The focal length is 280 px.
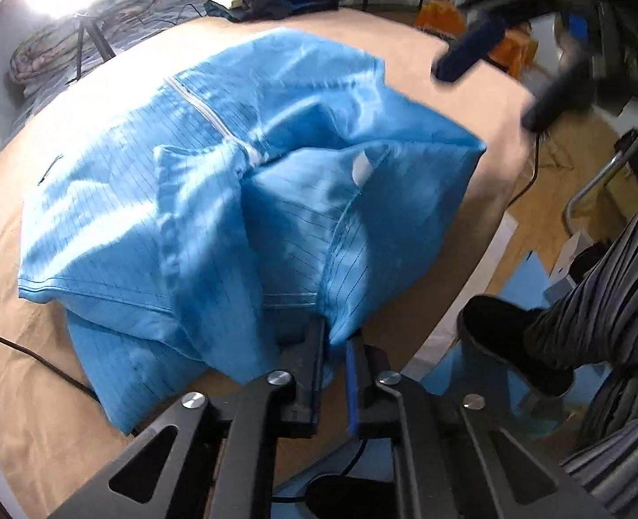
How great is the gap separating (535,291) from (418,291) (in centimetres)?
55.9

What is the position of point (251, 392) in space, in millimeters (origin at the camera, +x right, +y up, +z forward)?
(-19, -38, 70)

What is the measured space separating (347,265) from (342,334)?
2.7 centimetres

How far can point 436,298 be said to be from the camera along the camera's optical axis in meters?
0.152

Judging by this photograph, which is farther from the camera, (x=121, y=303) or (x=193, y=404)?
(x=121, y=303)

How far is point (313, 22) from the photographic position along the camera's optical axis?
0.390 m

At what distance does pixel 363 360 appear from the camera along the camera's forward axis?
0.087 meters

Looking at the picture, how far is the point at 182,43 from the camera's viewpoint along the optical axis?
348mm

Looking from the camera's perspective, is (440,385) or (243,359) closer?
(243,359)

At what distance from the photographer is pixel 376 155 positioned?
11.4cm

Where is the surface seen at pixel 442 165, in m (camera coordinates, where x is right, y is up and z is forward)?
(0.064, 0.048, 0.126)

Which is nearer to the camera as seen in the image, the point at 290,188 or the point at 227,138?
the point at 290,188

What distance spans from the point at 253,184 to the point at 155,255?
0.194 ft

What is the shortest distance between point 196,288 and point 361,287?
0.069 m

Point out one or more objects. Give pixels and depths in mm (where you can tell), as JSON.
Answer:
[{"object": "black cable", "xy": [45, 363]}, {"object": "blue garment", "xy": [224, 187]}, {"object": "striped trouser leg", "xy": [620, 295]}, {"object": "dark shoe", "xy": [509, 343], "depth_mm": 343}]

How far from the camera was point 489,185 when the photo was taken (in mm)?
200

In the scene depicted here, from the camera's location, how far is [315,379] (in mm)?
80

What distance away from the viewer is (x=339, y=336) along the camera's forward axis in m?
0.105
